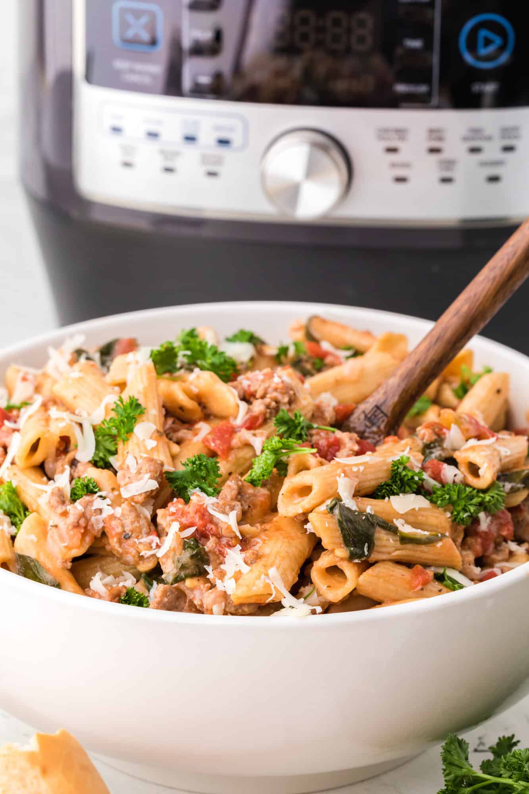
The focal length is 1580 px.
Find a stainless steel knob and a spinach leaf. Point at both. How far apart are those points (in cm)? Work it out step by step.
Stainless steel knob: pixel (305, 174), depth ≈ 68.5 cm
Spinach leaf: pixel (356, 529), depth ≈ 52.8 cm
Gap in the image plane ≈ 14.2 cm
Depth gap = 68.5 − 52.8 = 15.7 cm
Total distance = √(gap in the image plane² + depth gap²) = √(14.2² + 15.7²) = 21.2 cm
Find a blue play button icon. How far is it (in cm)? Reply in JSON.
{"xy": [487, 40], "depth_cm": 67.4}
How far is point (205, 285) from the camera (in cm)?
74.0
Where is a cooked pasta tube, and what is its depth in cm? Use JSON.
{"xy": [326, 482], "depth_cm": 53.6}
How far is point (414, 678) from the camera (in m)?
0.506
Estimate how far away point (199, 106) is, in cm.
69.0
